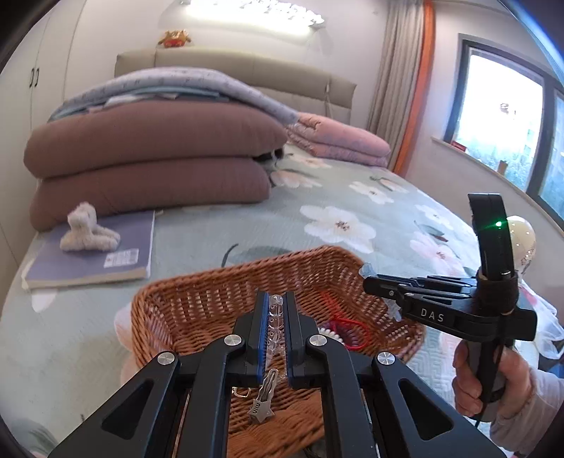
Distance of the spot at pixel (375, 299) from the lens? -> 0.260 m, roughly.
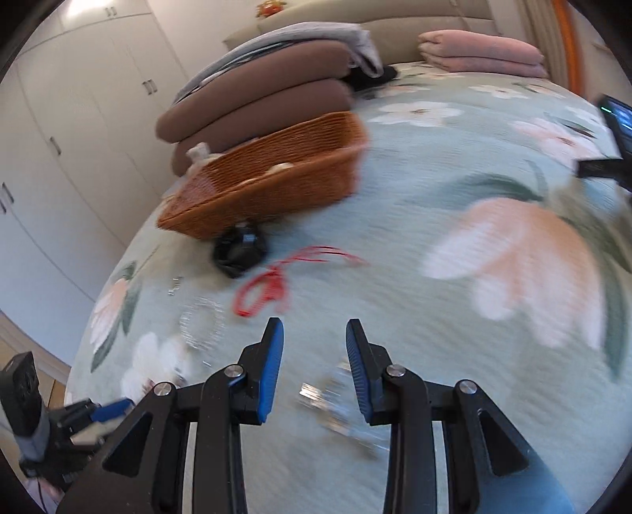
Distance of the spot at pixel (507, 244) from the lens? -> 0.156 m, roughly.
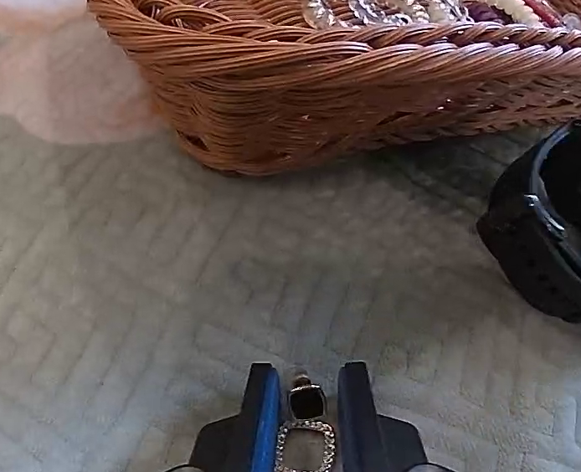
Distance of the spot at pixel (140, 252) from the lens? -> 0.140 m, roughly.
